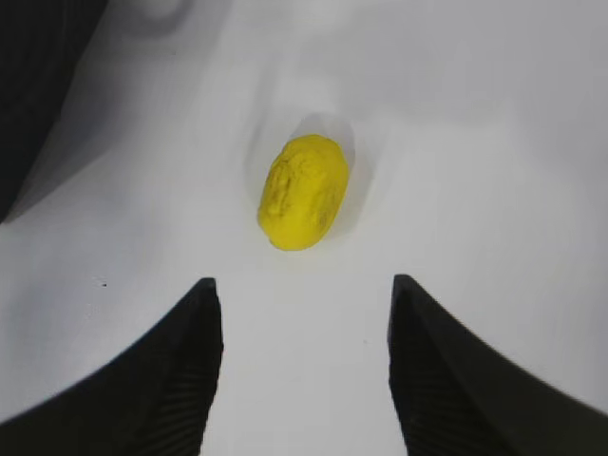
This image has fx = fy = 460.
the surface at <351, 54>/the surface at <492, 417> closer to camera: The surface at <492, 417>.
3D distance between the surface at <211, 182> and the surface at <581, 412>: 26.7 cm.
sensor-to-surface at <44, 301> distance: 31.2 cm.
the surface at <211, 182>/the surface at <581, 412> closer to camera: The surface at <581, 412>.
camera range to the surface at <415, 382>: 9.6 cm.
the surface at <272, 294> camera depth: 29.1 cm.
distance from the surface at <44, 301> to the surface at <272, 294>: 15.5 cm.
straight-line distance the surface at <415, 382> to the surface at <351, 54>: 25.3 cm.
